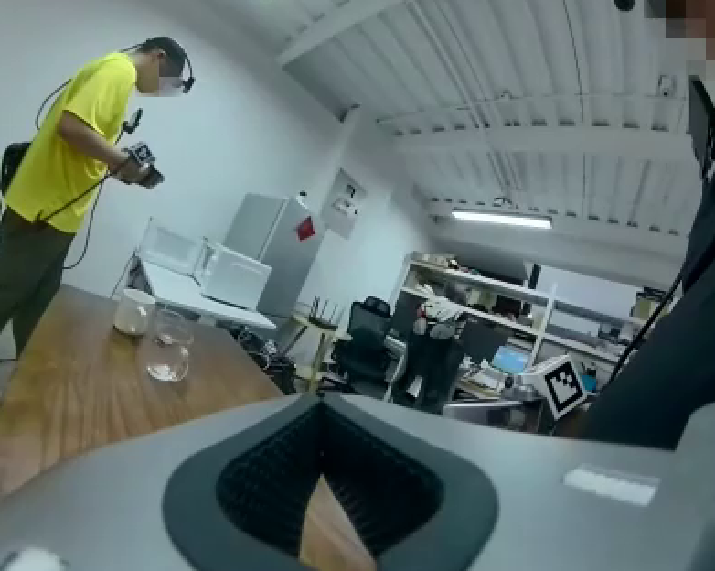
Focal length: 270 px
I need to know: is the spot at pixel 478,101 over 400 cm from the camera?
no

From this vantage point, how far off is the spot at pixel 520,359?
about 241.9 cm

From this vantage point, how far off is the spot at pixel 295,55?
about 182.9 cm

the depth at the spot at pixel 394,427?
about 8.6 cm

